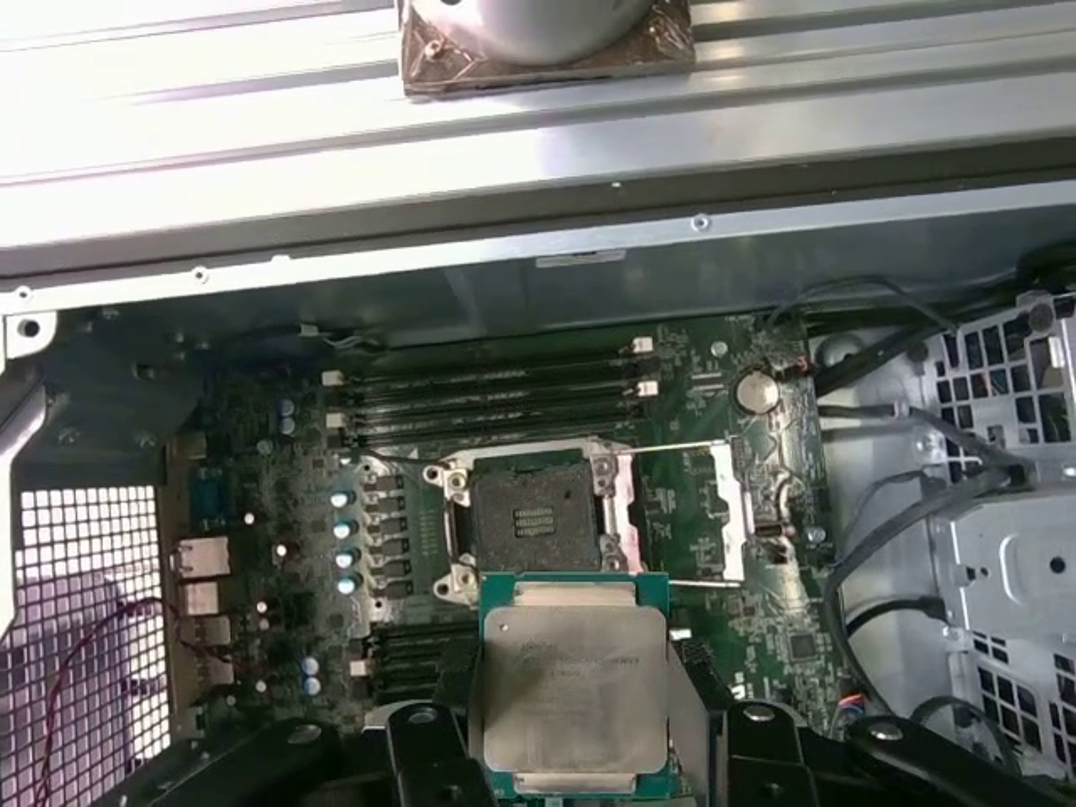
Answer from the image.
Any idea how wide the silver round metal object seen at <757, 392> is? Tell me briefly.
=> The silver round metal object seen at <757, 392>: about 0.8 inches.
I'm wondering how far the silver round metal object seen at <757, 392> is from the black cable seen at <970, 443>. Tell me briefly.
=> approx 3.8 inches
